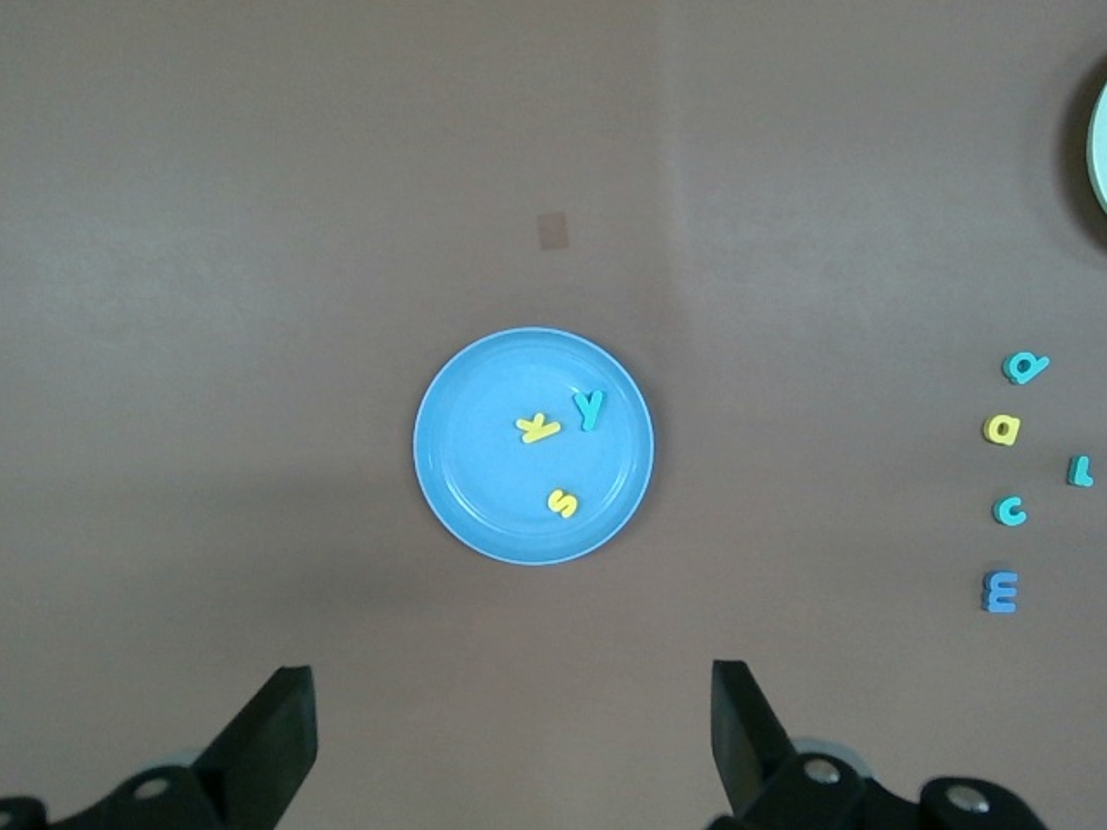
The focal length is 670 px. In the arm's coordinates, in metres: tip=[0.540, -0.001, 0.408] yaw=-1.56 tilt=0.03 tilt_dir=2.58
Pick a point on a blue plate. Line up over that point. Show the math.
Blue plate: at (471, 464)
Where the gripper would land: (555, 441)
Gap right in the picture ≈ -0.072 m
Gap up in the picture ≈ -0.017 m
Picture right, in the arm's axes = (cos(yaw), sin(yaw)) = (cos(-1.56), sin(-1.56)) = (0.011, -1.000)
Picture up, in the arm's axes = (-sin(yaw), cos(yaw)) = (1.000, 0.011)
Move = gap right × picture right + gap up × picture up = -0.072 × (0.011, -1.000) + (-0.017) × (1.000, 0.011) = (-0.018, 0.072) m
Target = tip + move = (0.540, -0.001) + (-0.018, 0.072) = (0.522, 0.071) m
Distance to move = √((-0.018)² + 0.072²) = 0.074 m
Lined up before the move (within 0.02 m)? 0.074 ≥ 0.02, so no
